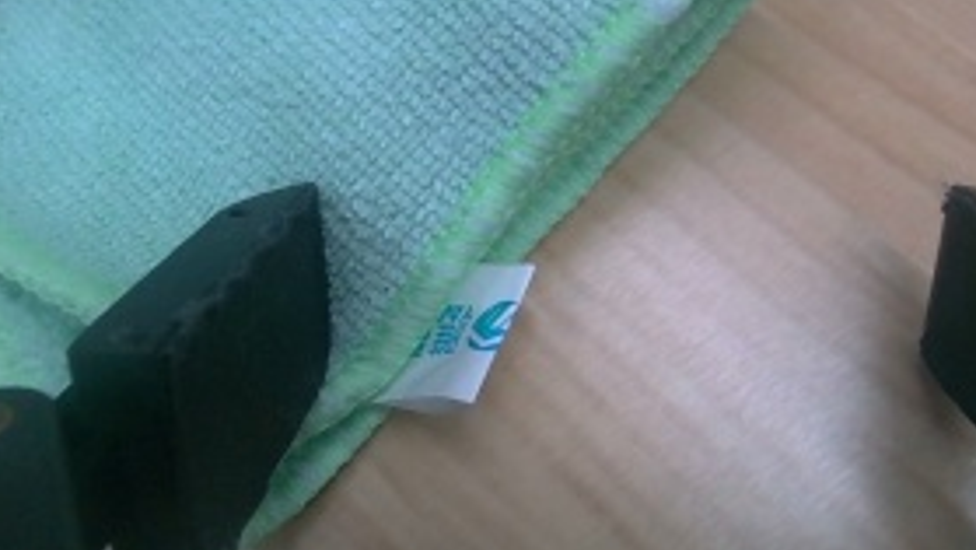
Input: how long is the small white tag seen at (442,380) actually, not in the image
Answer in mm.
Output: 22 millimetres.
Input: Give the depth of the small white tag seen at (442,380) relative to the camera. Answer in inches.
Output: 3.4 inches.
